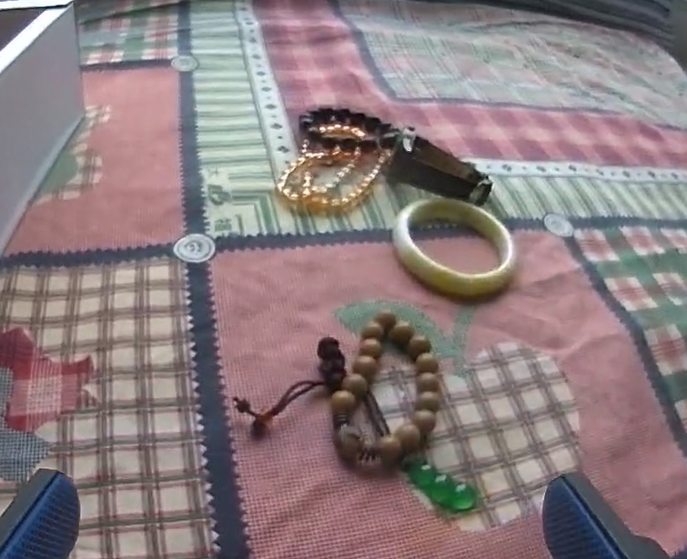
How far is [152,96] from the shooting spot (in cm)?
42.0

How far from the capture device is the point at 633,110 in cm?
56.0

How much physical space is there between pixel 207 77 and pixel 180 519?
373 mm

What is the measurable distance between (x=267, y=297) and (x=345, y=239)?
0.07 meters

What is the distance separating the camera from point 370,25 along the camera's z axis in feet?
1.88

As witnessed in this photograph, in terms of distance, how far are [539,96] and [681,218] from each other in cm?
19.1

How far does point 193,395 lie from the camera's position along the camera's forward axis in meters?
0.24

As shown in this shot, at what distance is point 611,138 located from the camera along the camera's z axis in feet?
1.62

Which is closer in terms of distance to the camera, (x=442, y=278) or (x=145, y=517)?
(x=145, y=517)

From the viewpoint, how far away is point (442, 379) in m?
0.27

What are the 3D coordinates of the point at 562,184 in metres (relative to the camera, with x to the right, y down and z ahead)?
(0.173, -0.076, 0.415)

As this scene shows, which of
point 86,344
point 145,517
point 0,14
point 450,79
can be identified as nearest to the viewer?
point 145,517

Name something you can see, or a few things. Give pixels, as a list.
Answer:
- wooden bead bracelet (396, 395)

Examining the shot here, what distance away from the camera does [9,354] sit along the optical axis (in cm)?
23.9

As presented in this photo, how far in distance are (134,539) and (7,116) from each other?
237mm

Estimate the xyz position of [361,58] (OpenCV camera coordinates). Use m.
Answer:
(0.020, -0.214, 0.517)

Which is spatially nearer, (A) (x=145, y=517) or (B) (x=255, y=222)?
(A) (x=145, y=517)

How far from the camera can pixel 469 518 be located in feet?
0.73
